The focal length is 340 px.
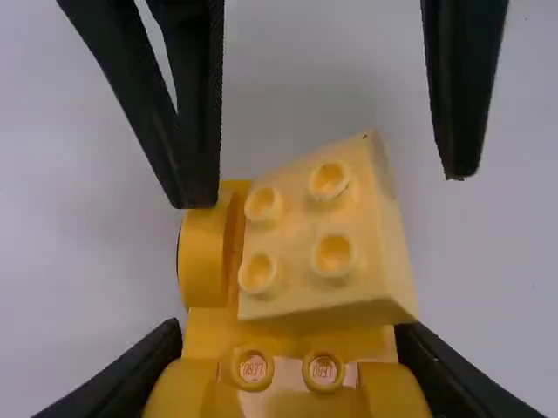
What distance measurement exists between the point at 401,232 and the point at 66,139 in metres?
0.144

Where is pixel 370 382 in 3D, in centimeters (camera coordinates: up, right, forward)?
(-3.4, 1.7, 6.8)

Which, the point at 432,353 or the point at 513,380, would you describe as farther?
the point at 513,380

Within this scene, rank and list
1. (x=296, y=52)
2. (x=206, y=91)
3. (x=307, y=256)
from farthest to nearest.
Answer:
(x=296, y=52) > (x=206, y=91) > (x=307, y=256)

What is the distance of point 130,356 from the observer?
2.74 inches

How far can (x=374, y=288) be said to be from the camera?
0.060 m

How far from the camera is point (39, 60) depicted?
174mm

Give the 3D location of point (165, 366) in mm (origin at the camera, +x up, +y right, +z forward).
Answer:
(-37, -29, 80)

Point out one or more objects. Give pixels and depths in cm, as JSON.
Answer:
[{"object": "tilted pale-yellow block", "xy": [296, 230], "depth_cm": 7.1}]

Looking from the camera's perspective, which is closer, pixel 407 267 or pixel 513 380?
pixel 407 267

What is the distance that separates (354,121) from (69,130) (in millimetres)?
125

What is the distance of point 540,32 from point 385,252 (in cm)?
19.5

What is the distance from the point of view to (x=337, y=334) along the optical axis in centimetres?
7.7

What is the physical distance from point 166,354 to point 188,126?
0.057 metres

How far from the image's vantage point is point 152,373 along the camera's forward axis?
0.242 feet

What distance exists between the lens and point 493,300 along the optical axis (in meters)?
0.108

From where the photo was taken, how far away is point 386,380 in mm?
69

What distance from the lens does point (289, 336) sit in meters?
0.078
